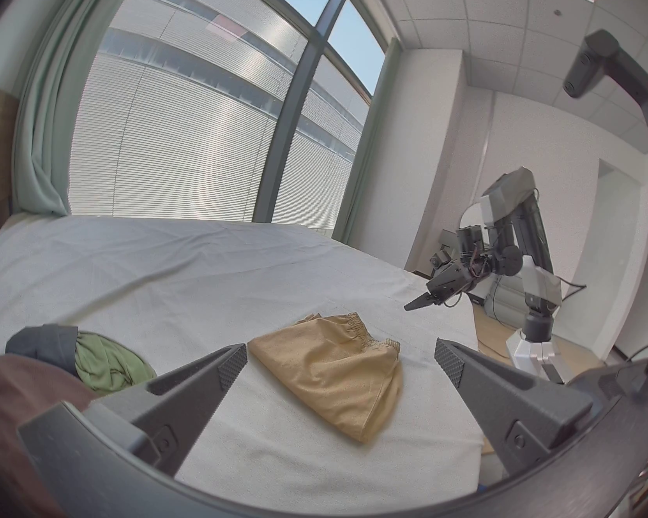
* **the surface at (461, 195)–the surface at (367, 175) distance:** 1.33 m
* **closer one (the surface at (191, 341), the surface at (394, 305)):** the surface at (191, 341)
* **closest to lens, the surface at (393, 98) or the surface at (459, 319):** the surface at (459, 319)
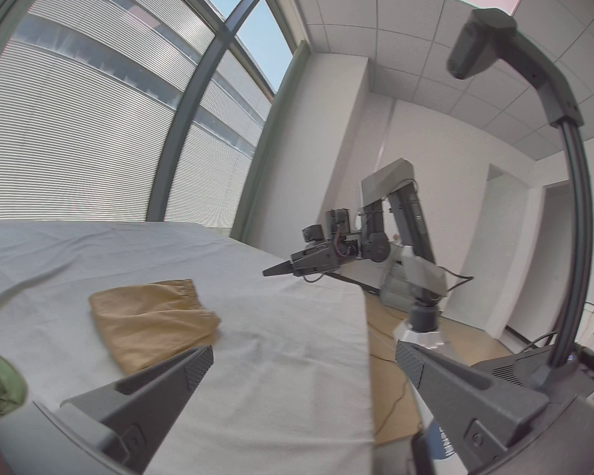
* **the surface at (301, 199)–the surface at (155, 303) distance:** 1.92 m
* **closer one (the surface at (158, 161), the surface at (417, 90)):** the surface at (158, 161)
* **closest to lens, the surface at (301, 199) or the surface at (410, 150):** the surface at (301, 199)
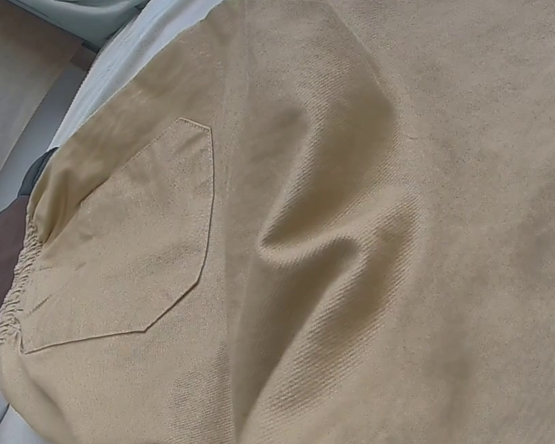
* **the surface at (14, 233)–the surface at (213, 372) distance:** 0.43 m
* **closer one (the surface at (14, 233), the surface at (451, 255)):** the surface at (451, 255)
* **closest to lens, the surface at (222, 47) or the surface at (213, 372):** the surface at (213, 372)
